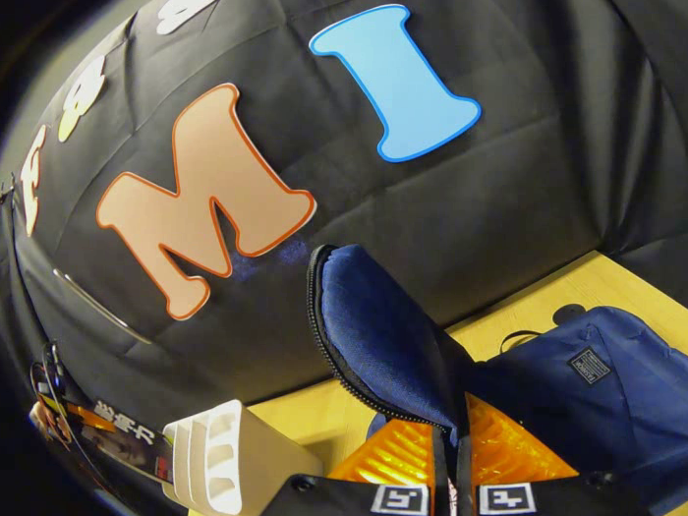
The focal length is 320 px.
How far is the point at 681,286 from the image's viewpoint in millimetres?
250

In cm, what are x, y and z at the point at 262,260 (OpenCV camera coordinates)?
(-12.7, 0.4, 47.6)

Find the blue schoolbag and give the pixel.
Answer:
(613, 395)

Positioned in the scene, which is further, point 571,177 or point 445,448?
point 571,177

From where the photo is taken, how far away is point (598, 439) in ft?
0.510

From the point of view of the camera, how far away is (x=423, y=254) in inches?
17.78

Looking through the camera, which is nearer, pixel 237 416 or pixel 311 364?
pixel 237 416

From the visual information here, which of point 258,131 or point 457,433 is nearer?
point 457,433

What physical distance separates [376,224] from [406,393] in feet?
1.156

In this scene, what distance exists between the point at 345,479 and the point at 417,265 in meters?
0.410

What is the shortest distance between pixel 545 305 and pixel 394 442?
45.0 cm

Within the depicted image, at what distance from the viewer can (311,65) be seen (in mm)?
355

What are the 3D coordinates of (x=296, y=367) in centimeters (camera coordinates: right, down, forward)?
(-11.0, 24.3, 60.2)

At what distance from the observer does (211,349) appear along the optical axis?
1.963 ft

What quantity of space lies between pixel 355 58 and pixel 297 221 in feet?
0.867

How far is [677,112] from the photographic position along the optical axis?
9.25 inches

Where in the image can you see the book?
(120, 439)

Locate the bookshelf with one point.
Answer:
(224, 464)

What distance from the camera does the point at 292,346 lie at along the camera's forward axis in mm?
571

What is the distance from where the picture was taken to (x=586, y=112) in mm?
328
